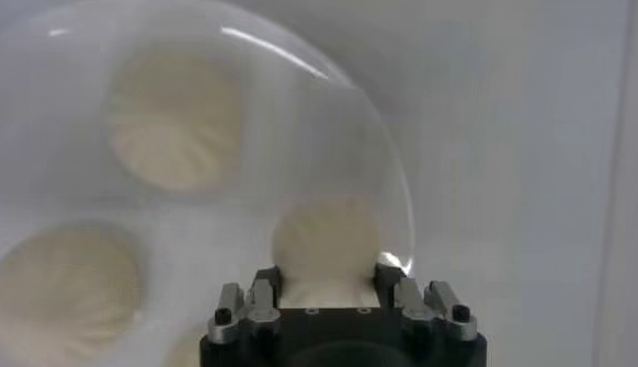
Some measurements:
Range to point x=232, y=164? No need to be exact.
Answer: 250 mm
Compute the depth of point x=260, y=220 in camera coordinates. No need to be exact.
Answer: 264 mm
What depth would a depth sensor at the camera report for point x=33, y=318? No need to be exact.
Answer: 217 mm
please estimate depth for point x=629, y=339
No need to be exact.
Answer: 349 mm
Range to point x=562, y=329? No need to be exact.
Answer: 337 mm
